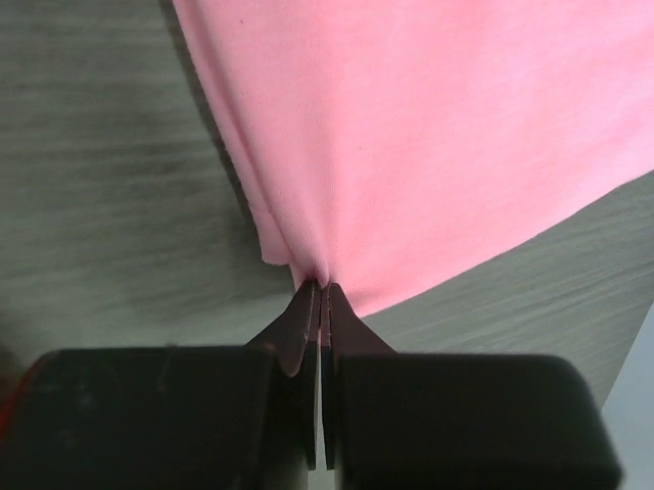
**Identify whichever of point x=609, y=167 and point x=302, y=53 lies farther from the camera.
1) point x=609, y=167 2) point x=302, y=53**
1)

**Is point x=382, y=228 nearer the camera than point x=532, y=280, or is it the reverse?
1) point x=382, y=228 2) point x=532, y=280**
1)

**Say whether point x=619, y=251 sits closer to the lens than point x=174, y=16 does.
1) No 2) Yes**
1)

